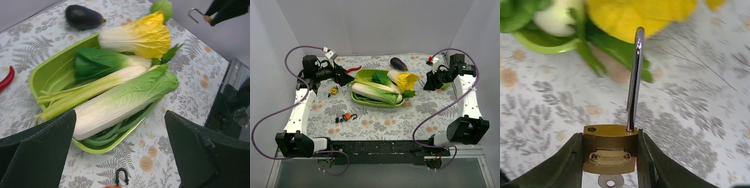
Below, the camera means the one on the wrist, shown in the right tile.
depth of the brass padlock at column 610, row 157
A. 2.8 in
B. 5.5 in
B
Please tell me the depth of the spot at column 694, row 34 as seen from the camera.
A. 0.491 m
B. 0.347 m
B
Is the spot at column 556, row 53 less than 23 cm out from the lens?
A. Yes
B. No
B
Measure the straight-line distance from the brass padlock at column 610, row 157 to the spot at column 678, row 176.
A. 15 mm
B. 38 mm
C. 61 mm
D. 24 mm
C
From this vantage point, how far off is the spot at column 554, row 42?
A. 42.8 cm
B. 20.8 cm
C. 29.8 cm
C
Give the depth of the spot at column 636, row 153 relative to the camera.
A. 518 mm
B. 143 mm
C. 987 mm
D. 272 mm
B
